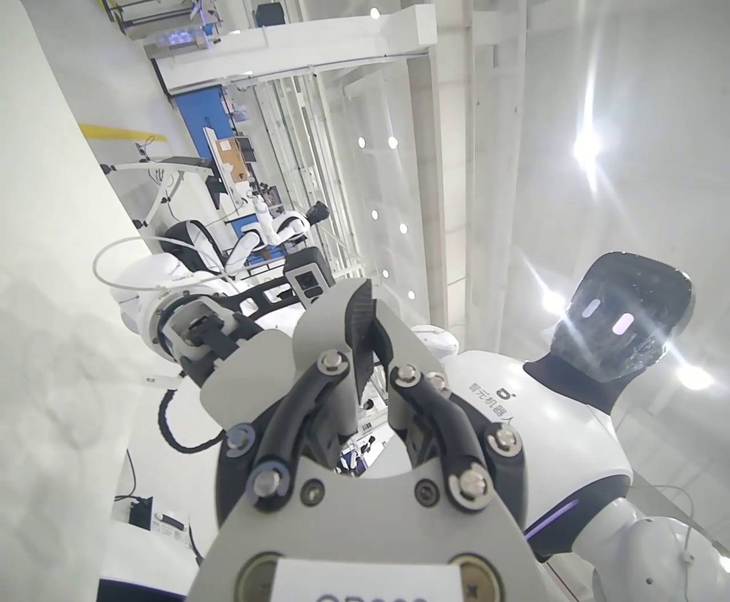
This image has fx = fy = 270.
how far the point at (640, 126) from the point at (270, 227)
Report lengths in meters.
4.3 m.
From where this photo was taken, how far away is the point at (640, 126)? Report lengths in meters.
2.9 m.
How much distance separates the camera from the point at (197, 13)? Report lengths in meters.
3.5 m.
Tell me the distance between the camera and the point at (327, 69). Report lengths in meters.
5.1 m.
Which of the two, the point at (276, 344) or the point at (270, 227), is further from the camera?
The point at (270, 227).
